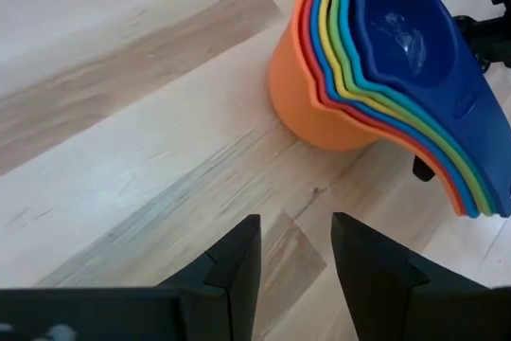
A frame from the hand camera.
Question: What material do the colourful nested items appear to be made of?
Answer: Plastic or silicone

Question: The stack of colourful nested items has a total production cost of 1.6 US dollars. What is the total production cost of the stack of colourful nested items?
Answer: The total production cost of the stack is 1.6 US dollars.

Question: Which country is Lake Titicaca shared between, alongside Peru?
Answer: Bolivia

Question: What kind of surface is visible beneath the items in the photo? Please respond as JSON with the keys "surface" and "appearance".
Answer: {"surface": "wood-look planks", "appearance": "light brown with darker patches"}

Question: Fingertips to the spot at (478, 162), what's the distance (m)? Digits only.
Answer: 0.098

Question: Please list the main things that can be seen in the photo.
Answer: Colourful nested items, black gripper fingers, wood-look surface

